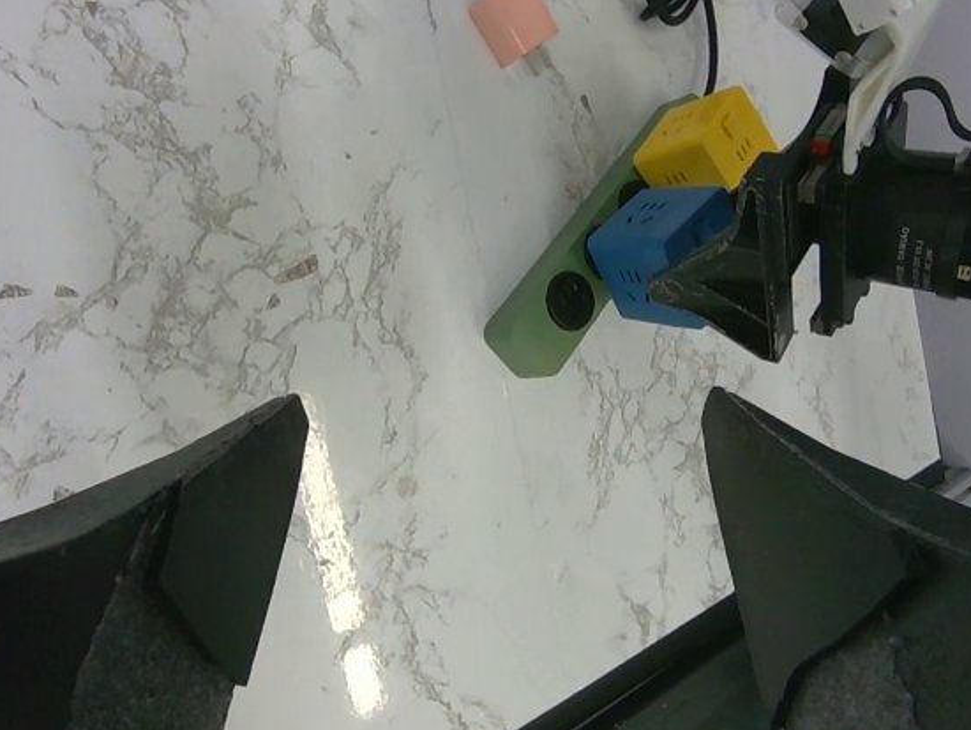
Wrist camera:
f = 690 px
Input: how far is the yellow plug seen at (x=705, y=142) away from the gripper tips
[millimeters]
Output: approximately 318 mm
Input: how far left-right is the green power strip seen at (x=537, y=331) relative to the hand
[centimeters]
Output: right 1.9 cm
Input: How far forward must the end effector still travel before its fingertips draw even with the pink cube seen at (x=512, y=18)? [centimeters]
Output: approximately 33.4 cm
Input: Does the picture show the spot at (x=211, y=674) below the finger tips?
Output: yes
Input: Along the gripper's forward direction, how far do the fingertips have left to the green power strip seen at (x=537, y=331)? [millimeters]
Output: approximately 181 mm
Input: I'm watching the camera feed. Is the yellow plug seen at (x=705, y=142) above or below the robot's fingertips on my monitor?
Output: above
